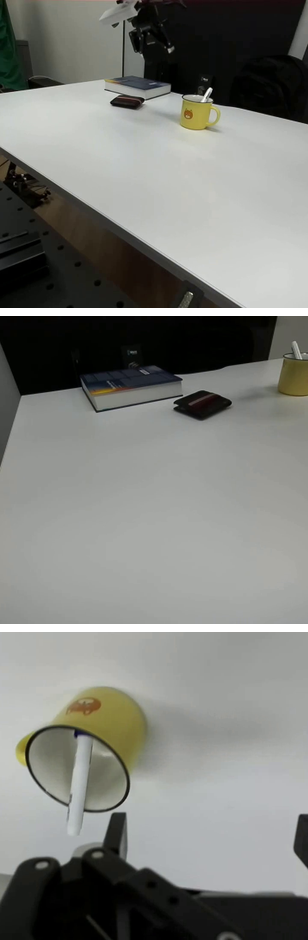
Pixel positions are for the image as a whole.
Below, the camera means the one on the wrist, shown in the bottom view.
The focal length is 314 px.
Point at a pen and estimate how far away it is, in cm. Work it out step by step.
Position in the image: (79, 779)
Opposite edges: (74, 835), (85, 735)
Span in the image = sqrt((85 - 74)**2 + (835 - 735)**2) = 101 px
Physical span ~ 8.5 cm
Distance = focal length * physical span / span in the image = 314 * 8.5 / 101 = 26.4 cm
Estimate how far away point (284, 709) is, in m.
0.291
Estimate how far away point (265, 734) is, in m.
0.312
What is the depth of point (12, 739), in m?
0.386
